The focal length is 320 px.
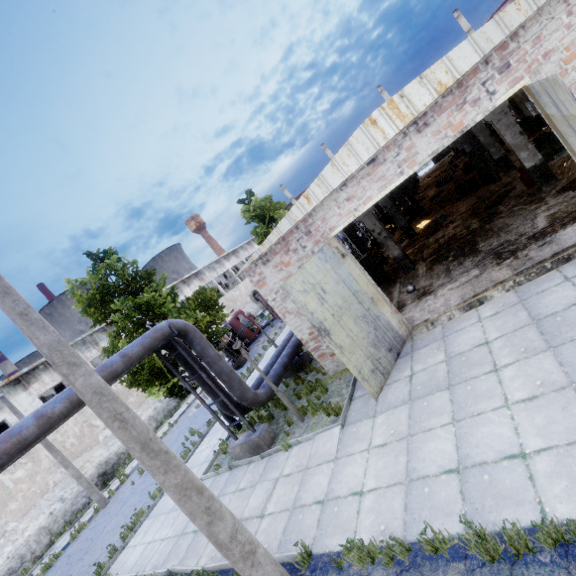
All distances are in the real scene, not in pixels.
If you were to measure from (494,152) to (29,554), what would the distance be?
34462mm

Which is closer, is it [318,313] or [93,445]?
[318,313]

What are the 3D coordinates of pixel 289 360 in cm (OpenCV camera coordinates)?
(11, 301, 1343)

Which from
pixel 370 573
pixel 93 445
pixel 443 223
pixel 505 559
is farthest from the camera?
pixel 93 445

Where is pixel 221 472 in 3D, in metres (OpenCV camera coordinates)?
(-2.33, 6.49, 11.50)

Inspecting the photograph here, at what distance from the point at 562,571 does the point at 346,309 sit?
5.99 meters

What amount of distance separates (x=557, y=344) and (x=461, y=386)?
1890 mm

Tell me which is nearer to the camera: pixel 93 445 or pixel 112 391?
pixel 112 391

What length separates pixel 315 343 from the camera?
451 inches

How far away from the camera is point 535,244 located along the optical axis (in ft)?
29.3

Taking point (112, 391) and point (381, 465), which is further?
point (381, 465)

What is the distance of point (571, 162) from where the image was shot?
11.1 meters

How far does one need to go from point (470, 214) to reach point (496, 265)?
7111 millimetres

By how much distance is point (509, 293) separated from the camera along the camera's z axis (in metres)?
8.09

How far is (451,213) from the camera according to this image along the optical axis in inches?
710

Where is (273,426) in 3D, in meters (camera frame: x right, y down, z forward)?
(-0.52, 5.00, 11.68)

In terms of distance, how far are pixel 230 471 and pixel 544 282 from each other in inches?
433

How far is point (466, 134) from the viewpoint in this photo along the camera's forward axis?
21297mm

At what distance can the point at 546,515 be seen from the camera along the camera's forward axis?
3919 mm

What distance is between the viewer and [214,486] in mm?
11087

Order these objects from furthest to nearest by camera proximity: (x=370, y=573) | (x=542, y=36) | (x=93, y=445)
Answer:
(x=93, y=445)
(x=542, y=36)
(x=370, y=573)

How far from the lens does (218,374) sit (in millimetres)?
10904

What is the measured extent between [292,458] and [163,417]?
2256cm
